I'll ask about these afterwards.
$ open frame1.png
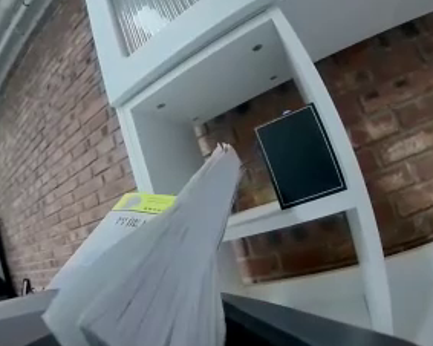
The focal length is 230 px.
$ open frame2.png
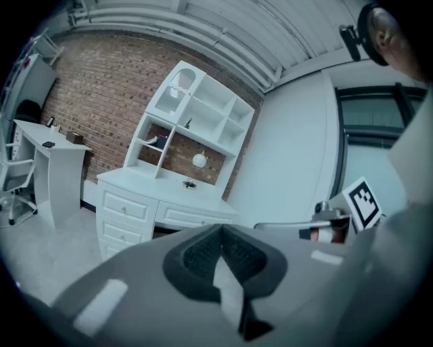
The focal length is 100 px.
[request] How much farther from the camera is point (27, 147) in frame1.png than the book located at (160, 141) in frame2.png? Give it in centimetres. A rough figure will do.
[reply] 32 cm.
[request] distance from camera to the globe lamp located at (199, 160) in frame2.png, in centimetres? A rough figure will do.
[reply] 93 cm.
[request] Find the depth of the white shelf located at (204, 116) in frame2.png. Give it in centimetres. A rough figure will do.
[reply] 110 cm.
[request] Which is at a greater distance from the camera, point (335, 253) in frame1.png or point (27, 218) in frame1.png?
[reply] Point (27, 218) in frame1.png.
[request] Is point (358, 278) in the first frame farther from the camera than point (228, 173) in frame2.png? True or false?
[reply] False.
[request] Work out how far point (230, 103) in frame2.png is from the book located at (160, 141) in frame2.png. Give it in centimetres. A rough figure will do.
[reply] 85 cm.
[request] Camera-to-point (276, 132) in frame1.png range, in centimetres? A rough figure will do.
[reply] 31 cm.
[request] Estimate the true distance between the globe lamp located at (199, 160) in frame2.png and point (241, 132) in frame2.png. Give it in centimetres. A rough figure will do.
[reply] 63 cm.
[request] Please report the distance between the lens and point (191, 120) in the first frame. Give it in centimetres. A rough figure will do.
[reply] 50 cm.
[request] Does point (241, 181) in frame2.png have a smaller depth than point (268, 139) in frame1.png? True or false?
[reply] False.
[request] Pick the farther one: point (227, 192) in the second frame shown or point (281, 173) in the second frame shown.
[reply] Point (227, 192) in the second frame shown.
